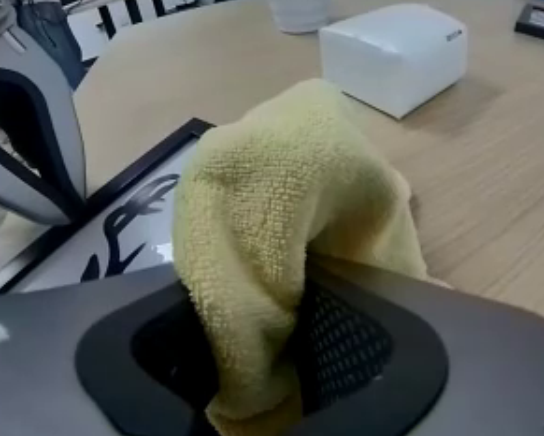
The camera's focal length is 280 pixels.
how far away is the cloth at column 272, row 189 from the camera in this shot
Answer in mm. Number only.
81
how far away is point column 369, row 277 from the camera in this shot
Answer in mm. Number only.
91
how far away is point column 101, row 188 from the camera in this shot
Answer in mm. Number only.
174
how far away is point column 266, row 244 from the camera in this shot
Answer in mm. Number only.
84
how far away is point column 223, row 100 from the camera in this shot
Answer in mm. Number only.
241
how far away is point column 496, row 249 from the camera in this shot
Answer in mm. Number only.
124
